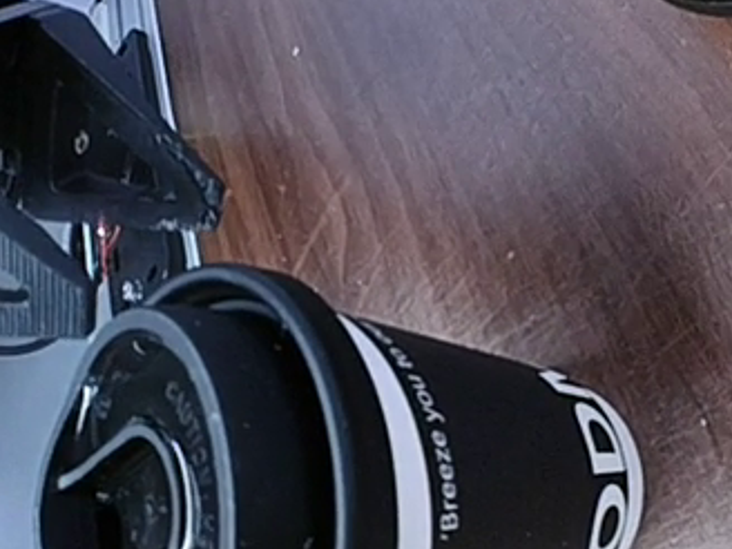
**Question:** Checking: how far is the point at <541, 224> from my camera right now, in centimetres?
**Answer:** Approximately 21.9 cm.

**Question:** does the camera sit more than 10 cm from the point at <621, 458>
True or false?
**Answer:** true

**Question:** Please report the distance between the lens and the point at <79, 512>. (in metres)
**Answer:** 0.132 m from the camera.

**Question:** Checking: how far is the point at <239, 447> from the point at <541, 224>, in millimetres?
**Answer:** About 142 mm apart.

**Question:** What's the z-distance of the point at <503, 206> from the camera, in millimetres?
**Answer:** 230 mm or so.

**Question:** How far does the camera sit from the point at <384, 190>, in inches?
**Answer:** The depth is 10.7 in.

